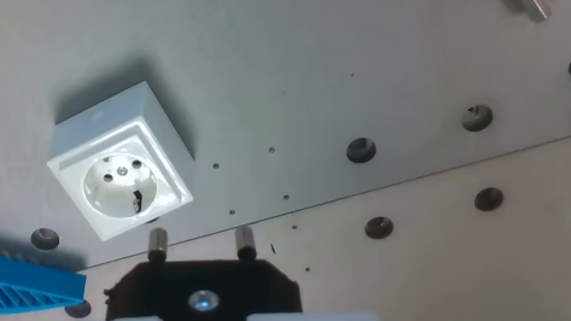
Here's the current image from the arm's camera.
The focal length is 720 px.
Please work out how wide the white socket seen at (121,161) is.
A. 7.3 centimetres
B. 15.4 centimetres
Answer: A.
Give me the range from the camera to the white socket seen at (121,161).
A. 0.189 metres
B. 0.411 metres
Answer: B.
